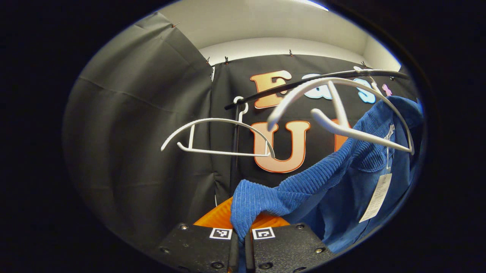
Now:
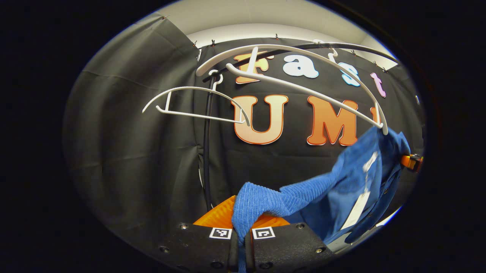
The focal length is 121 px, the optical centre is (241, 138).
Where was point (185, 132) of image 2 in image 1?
[202, 158]
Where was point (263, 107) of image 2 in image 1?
[284, 135]
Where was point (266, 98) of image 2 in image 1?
[287, 125]
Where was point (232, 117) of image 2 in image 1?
[252, 146]
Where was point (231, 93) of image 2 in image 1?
[250, 119]
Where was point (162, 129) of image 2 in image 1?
[177, 154]
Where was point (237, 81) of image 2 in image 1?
[256, 105]
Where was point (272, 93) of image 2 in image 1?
[293, 119]
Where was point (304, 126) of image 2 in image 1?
[325, 153]
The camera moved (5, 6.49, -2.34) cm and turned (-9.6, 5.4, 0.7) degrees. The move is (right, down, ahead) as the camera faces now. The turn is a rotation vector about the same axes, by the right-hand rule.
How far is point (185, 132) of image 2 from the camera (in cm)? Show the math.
In image 1: (202, 158)
Lens distortion: too large to triangulate
Depth ≈ 69.5 cm
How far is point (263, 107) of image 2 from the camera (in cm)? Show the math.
In image 1: (284, 135)
Lens distortion: too large to triangulate
Depth ≈ 65.4 cm
